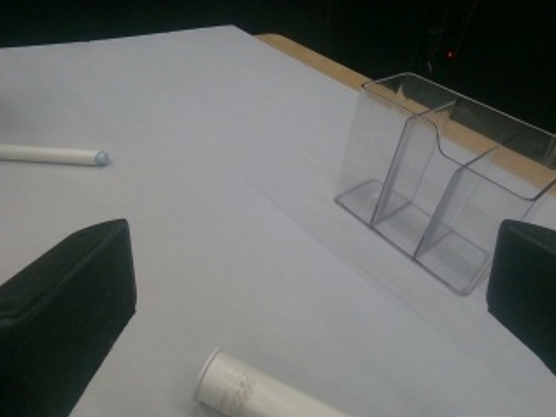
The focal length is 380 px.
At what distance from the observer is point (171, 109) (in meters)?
0.414

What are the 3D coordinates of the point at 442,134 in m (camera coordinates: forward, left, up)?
(0.281, -0.121, 0.055)

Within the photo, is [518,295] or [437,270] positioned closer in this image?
[518,295]

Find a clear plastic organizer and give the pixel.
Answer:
[451,174]

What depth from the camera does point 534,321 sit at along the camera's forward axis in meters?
0.079

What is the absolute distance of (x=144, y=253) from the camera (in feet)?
0.837

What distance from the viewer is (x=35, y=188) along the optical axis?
290 millimetres

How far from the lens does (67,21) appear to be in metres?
0.626

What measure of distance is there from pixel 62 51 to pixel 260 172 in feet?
1.172

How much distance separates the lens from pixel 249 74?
1.694 feet

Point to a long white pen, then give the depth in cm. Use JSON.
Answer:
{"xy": [11, 153], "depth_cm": 30.6}

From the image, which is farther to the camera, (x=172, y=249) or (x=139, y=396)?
(x=172, y=249)

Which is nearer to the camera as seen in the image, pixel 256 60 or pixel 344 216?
pixel 344 216

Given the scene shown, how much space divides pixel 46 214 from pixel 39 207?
0.010 m

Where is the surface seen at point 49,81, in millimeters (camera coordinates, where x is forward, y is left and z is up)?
(427, 260, 145)

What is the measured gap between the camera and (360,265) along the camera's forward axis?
27.2 centimetres

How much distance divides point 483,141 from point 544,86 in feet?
6.031

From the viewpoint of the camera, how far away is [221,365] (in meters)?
0.176

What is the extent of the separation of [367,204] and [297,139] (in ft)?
0.425

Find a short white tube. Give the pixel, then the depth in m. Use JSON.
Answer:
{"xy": [258, 395], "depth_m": 0.170}
